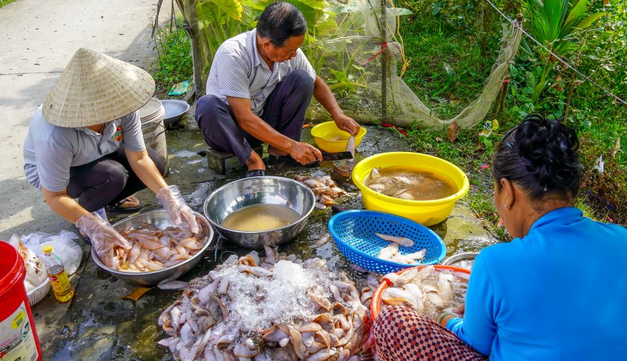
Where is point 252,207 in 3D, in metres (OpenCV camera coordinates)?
(-0.46, 0.20, 3.38)

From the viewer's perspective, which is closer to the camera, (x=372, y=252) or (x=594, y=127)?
(x=372, y=252)

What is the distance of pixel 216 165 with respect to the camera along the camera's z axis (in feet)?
12.8

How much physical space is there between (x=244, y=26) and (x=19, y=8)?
6526 mm

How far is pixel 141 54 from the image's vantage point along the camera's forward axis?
21.6 feet

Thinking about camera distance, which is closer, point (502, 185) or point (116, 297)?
point (502, 185)

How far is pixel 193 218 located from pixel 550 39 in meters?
4.04

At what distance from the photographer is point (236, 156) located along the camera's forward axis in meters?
3.90

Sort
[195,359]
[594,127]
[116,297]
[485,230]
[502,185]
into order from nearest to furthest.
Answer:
[502,185] < [195,359] < [116,297] < [485,230] < [594,127]

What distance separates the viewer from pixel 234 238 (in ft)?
9.32

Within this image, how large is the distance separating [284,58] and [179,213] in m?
1.37

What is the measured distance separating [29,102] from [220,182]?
2900mm

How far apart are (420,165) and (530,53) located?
7.73 ft

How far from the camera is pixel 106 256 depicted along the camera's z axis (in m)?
2.54

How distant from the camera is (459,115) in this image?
4.34 metres

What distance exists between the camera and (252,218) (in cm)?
323

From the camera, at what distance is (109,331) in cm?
241

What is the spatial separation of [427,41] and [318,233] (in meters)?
4.03

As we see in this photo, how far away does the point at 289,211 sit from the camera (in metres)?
3.32

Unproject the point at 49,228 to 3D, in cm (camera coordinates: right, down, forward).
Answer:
(-189, 34, 320)

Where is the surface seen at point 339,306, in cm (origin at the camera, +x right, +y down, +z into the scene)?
(13, 65, 232)

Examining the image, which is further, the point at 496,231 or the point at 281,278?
the point at 496,231

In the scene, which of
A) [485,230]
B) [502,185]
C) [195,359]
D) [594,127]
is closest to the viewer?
[502,185]
